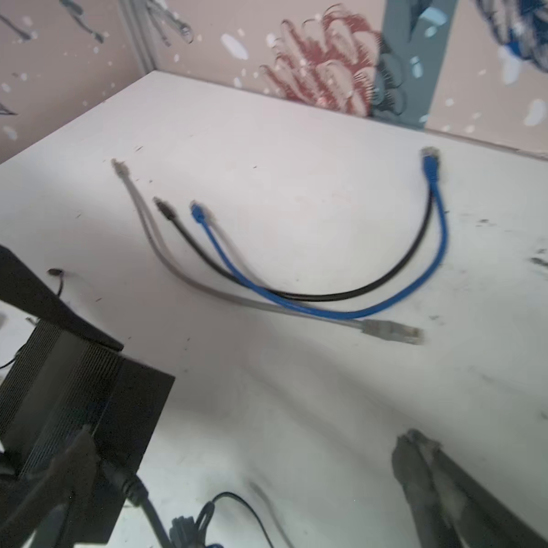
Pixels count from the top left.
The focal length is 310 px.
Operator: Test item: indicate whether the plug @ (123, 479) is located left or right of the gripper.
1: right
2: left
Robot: 2
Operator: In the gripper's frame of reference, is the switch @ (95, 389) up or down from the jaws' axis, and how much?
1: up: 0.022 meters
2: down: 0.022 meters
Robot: 2
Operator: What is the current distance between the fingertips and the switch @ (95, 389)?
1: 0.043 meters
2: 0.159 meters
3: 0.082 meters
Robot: 3
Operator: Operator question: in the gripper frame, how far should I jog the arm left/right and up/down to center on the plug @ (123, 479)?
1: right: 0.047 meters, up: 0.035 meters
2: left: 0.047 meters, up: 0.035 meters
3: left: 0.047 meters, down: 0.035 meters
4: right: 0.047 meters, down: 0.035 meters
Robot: 3
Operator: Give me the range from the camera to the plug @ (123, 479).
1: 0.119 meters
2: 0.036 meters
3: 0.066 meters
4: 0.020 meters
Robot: 1
